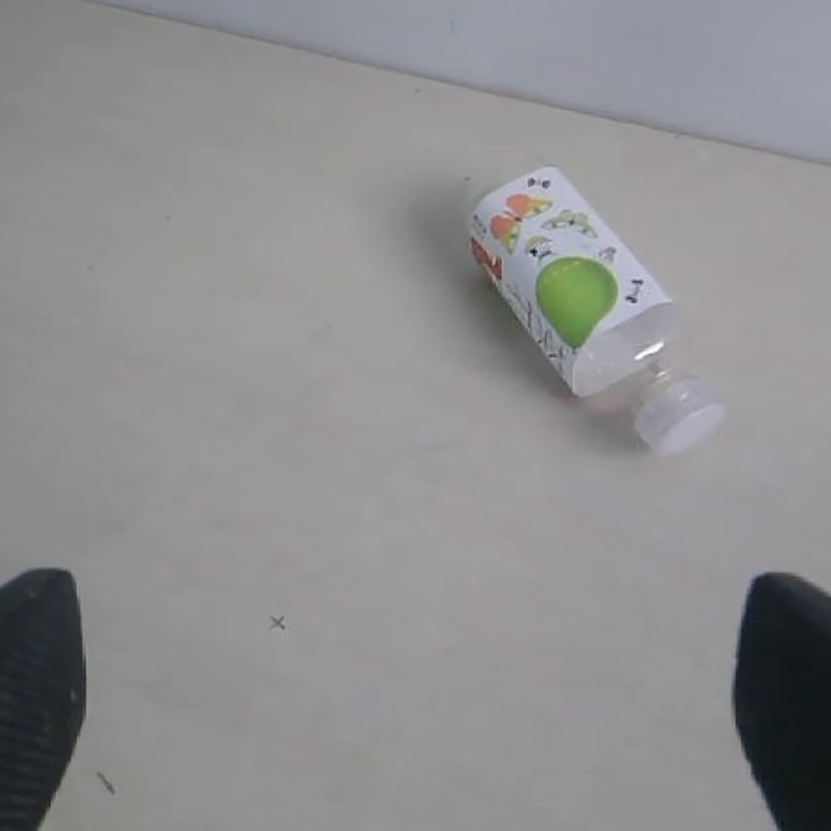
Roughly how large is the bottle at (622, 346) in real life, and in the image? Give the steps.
True span ≈ 17.8 cm
Edges: (501, 185), (694, 442)
Span in the image = √((694 - 501)² + (442 - 185)²) = 321 px
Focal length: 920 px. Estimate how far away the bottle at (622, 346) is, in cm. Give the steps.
Distance = focal length × true span / span in the image = 920 × 17.8 / 321 = 51.0 cm
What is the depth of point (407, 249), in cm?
59.3
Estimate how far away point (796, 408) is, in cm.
49.7
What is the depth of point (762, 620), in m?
0.11
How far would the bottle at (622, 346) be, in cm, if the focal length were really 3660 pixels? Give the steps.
Distance = focal length × true span / span in the image = 3660 × 17.8 / 321 = 203.0 cm
